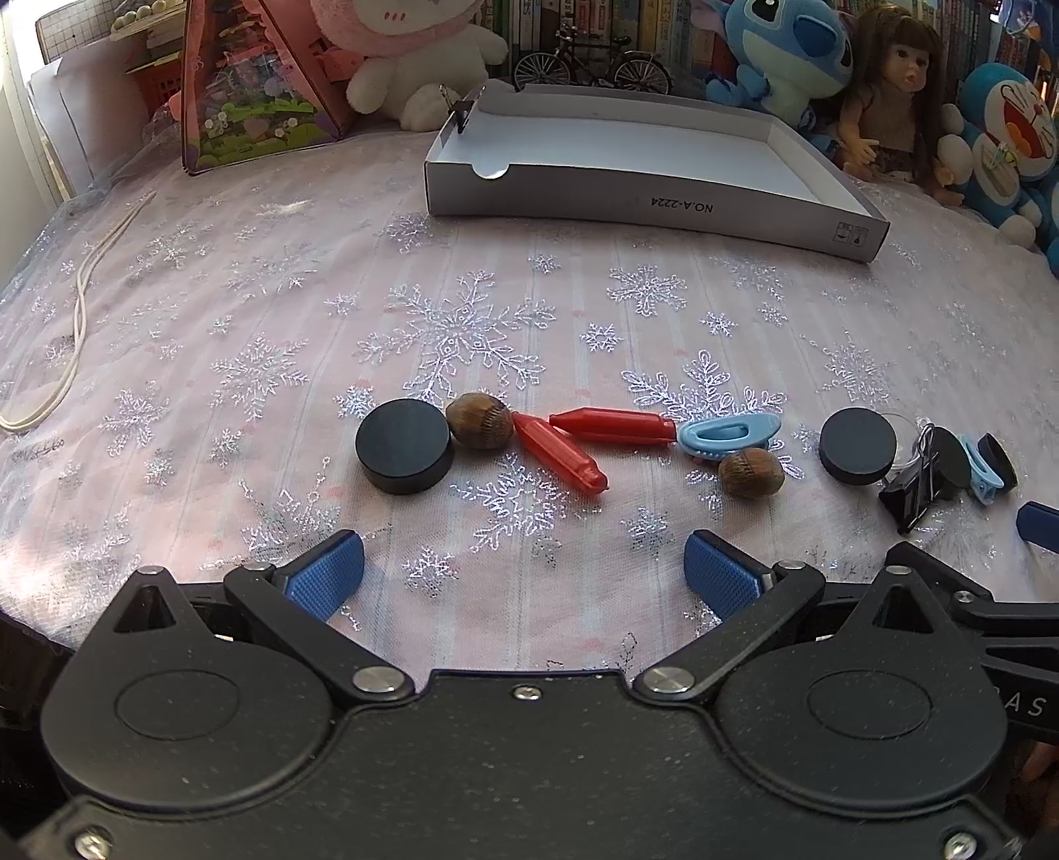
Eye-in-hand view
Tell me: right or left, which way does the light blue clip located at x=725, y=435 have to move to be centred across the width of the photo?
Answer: Left.
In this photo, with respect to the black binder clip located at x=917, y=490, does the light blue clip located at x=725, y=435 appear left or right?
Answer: Left.
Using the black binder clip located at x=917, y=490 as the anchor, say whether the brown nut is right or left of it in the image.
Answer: Left.
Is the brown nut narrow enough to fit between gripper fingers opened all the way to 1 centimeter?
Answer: No.
